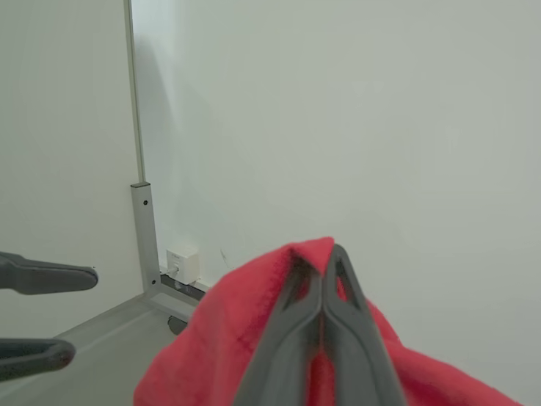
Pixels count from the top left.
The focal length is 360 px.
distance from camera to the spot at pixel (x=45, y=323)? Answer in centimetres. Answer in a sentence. It's about 79.9 cm away.
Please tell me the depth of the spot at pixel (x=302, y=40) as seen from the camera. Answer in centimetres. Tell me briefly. Maybe 70.4 cm.
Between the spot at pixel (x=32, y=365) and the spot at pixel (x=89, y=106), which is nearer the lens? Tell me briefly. The spot at pixel (x=32, y=365), I think.
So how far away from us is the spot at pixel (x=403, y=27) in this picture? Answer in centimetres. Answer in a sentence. It's roughly 58.1 cm from the lens.
